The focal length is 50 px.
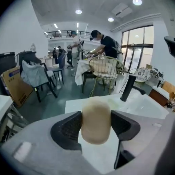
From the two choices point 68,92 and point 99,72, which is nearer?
point 99,72

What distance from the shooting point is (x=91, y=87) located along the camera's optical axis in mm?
1374

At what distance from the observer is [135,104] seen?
0.873ft

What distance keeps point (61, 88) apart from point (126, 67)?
536.1 centimetres

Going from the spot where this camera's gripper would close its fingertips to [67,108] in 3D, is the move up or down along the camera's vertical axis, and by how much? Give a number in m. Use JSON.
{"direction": "down", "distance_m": 0.054}

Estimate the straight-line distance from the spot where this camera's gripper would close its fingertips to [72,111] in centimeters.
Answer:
17.5

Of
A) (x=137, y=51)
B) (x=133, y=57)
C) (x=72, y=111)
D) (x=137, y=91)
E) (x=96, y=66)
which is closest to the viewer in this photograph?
(x=72, y=111)

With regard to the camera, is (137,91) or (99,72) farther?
(99,72)

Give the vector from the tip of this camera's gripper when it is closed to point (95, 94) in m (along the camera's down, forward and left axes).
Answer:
(0.099, 1.022, -0.151)

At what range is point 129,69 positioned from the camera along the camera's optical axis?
140.62 inches

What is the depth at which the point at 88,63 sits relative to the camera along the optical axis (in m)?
0.729

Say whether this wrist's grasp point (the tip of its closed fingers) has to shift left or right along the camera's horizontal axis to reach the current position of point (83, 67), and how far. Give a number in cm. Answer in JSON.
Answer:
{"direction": "left", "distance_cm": 9.0}

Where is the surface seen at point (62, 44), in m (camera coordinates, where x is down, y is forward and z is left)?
(-4.209, 4.039, 2.677)

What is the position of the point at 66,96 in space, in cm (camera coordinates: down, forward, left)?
(18.7, 101.3, 43.0)

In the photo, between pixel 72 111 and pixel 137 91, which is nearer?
pixel 72 111

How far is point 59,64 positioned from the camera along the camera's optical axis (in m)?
1.346

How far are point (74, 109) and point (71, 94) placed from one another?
89.4cm

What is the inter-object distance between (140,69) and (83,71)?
4.463 ft

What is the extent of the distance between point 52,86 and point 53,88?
0.144m

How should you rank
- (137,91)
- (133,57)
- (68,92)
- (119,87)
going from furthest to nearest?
1. (133,57)
2. (119,87)
3. (68,92)
4. (137,91)

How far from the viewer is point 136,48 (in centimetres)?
239.8

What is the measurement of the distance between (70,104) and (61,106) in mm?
689

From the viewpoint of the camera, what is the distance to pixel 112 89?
1.331 meters

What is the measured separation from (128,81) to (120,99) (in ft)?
0.445

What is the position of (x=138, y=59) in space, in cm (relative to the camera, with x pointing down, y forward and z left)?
(-219.0, 250.6, -385.9)

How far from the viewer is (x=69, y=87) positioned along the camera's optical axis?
52.25 inches

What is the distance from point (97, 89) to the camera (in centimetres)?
130.0
